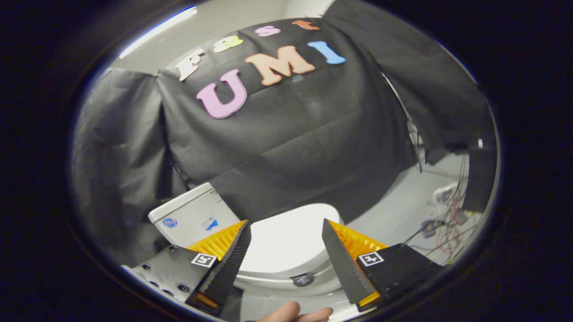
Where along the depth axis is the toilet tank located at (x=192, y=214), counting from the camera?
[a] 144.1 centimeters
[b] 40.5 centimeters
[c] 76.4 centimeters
[b] 40.5 centimeters
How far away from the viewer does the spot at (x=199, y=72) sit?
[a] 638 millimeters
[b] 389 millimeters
[a] 638 millimeters
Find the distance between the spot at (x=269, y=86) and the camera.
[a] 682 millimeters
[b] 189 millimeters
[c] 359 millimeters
[a] 682 millimeters
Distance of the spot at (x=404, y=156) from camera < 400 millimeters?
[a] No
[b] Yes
[a] No
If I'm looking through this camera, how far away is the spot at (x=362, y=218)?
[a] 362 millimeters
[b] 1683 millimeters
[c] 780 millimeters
[c] 780 millimeters
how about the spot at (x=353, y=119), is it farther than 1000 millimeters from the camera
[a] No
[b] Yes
[a] No
